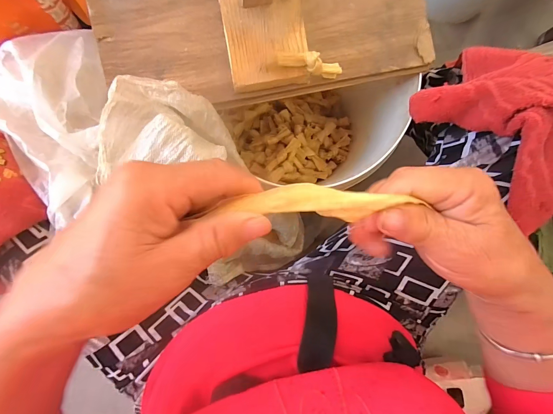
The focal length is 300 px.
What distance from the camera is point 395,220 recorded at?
6.94 inches

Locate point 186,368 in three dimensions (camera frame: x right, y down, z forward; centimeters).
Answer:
(-9.0, 16.1, 30.1)

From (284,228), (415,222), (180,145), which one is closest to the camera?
(415,222)

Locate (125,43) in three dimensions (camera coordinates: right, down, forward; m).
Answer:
(-0.173, -0.187, 0.347)

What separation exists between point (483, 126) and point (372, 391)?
289 millimetres

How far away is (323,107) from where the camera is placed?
62.7cm

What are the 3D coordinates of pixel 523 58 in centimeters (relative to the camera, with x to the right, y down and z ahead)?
(28.1, -16.9, 34.4)

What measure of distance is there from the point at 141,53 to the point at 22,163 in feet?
0.592

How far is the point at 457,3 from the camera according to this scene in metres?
0.715

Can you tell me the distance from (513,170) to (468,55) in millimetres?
188

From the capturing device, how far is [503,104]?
11.72 inches

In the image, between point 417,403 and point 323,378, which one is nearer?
point 417,403

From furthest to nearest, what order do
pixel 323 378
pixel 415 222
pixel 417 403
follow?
pixel 323 378 → pixel 417 403 → pixel 415 222

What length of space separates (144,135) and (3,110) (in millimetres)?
187

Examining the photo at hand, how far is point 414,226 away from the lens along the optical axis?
0.179 meters

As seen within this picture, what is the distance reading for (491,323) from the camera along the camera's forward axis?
0.751ft

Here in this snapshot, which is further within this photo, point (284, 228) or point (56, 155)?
point (284, 228)

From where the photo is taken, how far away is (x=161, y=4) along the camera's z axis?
34.8cm

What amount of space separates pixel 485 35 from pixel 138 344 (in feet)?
3.165

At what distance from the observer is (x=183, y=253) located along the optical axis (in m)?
0.139

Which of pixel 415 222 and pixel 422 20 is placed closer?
pixel 415 222

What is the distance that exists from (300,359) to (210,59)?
33.3 cm

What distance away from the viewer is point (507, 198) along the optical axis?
314 millimetres
